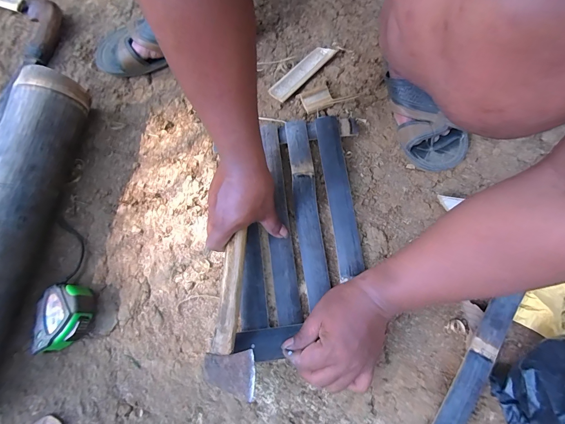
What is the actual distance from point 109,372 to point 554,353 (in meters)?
0.536

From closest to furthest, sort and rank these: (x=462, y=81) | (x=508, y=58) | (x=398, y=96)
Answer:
1. (x=508, y=58)
2. (x=462, y=81)
3. (x=398, y=96)

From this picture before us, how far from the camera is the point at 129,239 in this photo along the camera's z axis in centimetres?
45.0

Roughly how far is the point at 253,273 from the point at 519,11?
0.363 meters

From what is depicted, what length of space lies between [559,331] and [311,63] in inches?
21.46

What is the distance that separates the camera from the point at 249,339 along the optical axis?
1.232 feet

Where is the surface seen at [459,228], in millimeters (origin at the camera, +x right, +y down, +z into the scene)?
(162, 15, 267)

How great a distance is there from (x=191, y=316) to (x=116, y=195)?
0.231 metres

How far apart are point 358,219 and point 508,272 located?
22.6 centimetres

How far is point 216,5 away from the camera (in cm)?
21.7

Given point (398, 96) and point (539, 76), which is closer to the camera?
point (539, 76)

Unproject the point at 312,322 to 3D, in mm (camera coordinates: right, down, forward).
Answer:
(35, 130, 346)

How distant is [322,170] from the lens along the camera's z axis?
1.524 feet

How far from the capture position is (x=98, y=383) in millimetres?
390

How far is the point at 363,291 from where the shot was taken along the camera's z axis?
1.084 ft

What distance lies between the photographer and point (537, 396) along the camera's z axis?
0.310 meters

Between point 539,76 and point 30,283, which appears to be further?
point 30,283

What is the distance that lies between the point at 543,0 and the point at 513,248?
0.165 m

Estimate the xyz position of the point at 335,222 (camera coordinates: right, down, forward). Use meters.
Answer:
(0.078, 0.016, 0.433)

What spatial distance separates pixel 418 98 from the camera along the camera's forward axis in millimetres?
461

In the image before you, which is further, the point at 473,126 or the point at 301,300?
the point at 301,300

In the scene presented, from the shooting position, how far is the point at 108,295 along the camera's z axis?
42.1cm

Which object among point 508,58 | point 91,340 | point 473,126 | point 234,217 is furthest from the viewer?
point 91,340
